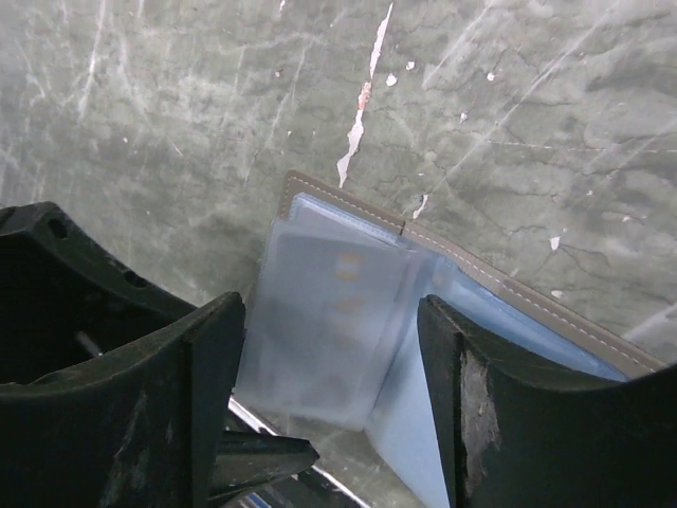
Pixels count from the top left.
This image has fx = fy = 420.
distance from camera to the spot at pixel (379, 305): 0.166 metres
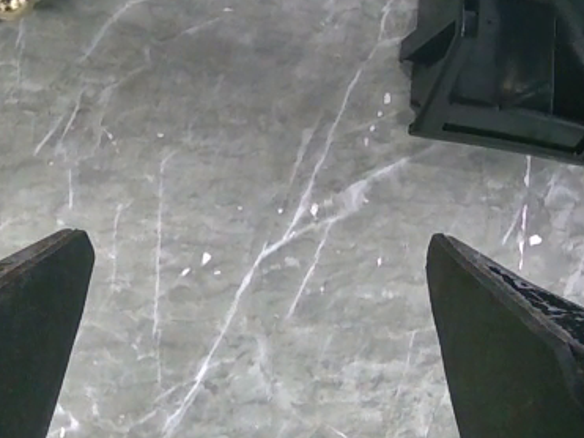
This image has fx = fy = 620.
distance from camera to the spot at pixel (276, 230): 0.349 metres
